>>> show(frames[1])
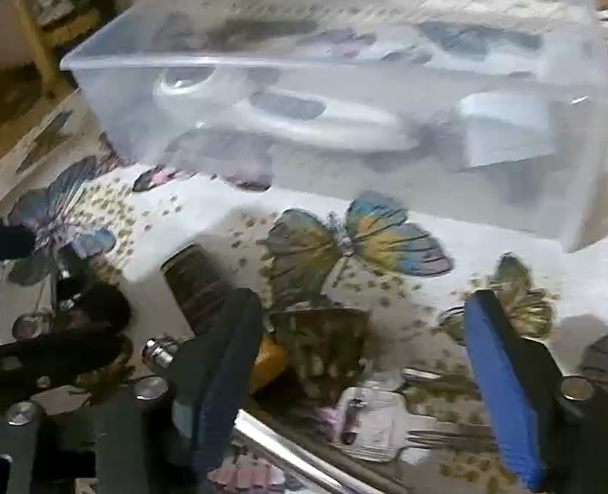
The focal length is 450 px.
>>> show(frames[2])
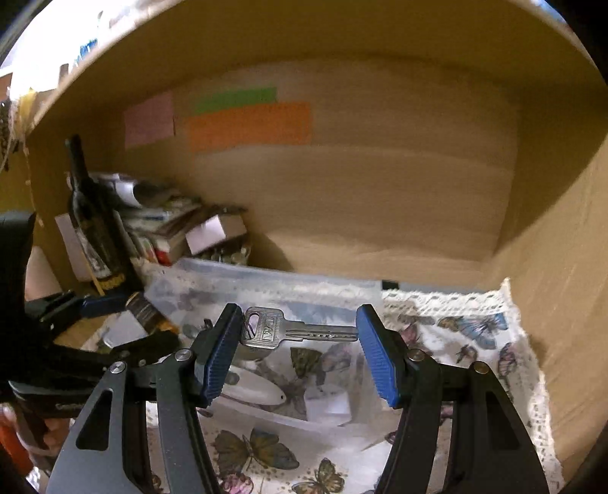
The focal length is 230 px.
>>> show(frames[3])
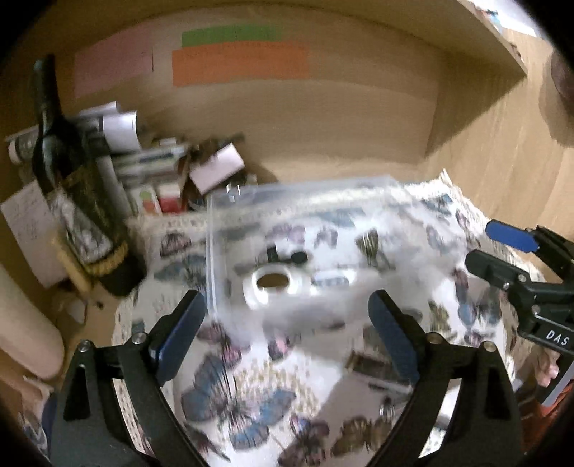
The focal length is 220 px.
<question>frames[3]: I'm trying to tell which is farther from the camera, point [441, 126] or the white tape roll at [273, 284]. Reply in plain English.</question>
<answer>point [441, 126]</answer>
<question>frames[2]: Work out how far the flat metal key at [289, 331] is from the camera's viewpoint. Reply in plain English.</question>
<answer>0.117 meters or so.</answer>
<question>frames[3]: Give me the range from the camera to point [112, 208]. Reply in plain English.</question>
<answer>Point [112, 208] sits about 0.188 meters away.</answer>
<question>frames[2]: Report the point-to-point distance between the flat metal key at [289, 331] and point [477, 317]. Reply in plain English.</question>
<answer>Around 0.292 meters, point to point.</answer>
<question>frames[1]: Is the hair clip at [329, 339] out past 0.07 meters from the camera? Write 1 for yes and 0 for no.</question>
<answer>1</answer>
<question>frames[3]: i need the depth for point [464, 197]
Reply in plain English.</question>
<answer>Depth: 0.349 meters.</answer>
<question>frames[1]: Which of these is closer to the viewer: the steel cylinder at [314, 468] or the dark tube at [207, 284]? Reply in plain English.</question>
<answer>It looks like the steel cylinder is nearer.</answer>
